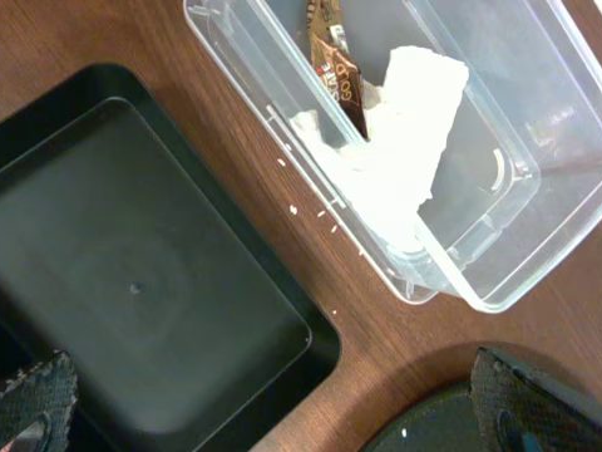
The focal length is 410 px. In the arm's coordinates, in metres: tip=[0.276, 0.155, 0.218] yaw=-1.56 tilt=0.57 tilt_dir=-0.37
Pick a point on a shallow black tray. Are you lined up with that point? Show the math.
Shallow black tray: at (68, 240)
Where the gripper would land: (206, 289)
Error right in the image ≈ -0.102 m
Error up in the image ≈ 0.037 m
Image right, in the arm's axes = (cos(yaw), sin(yaw)) = (cos(-1.56), sin(-1.56)) = (0.011, -1.000)
Image up, in the arm's axes = (-sin(yaw), cos(yaw)) = (1.000, 0.011)
Move = error right × image right + error up × image up = -0.102 × (0.011, -1.000) + 0.037 × (1.000, 0.011) = (0.036, 0.102) m
Goal = tip + move = (0.276, 0.155) + (0.036, 0.102) = (0.312, 0.257) m
Distance to move = √(0.036² + 0.102²) = 0.108 m
Lined up (within 0.02 m)? 0.108 ≥ 0.02, so no
